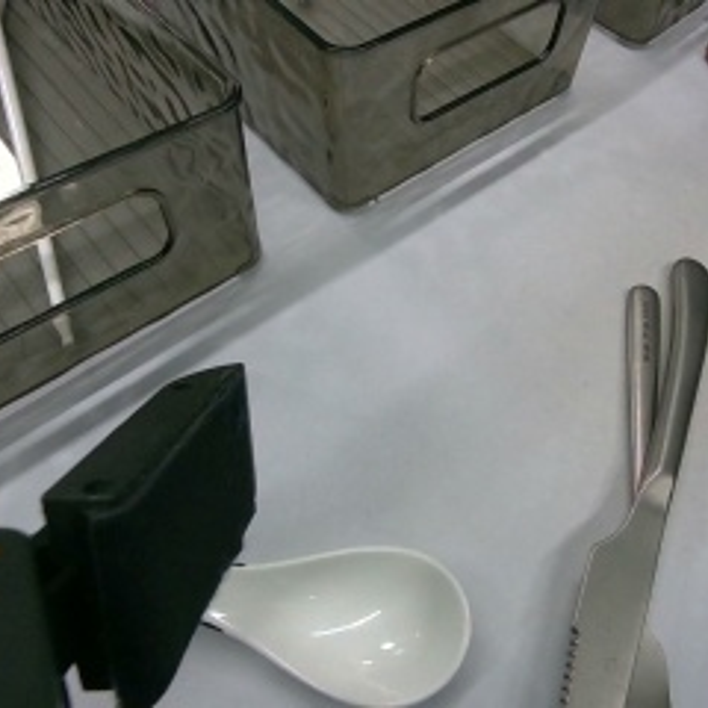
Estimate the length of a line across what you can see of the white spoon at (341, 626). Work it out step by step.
Actual size ~ 7.4 cm
Edge pixels: (213, 626), (470, 626)
Size in the image = 470 - 213 = 257 px
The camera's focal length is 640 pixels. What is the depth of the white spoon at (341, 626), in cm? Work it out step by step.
Depth = focal length * actual size / size in the image = 640 * 7.4 / 257 = 18.4 cm
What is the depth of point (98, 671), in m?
0.07
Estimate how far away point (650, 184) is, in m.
0.30
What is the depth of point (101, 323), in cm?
21.1
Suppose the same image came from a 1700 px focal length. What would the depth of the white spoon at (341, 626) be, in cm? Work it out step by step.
Depth = focal length * actual size / size in the image = 1700 * 7.4 / 257 = 48.9 cm
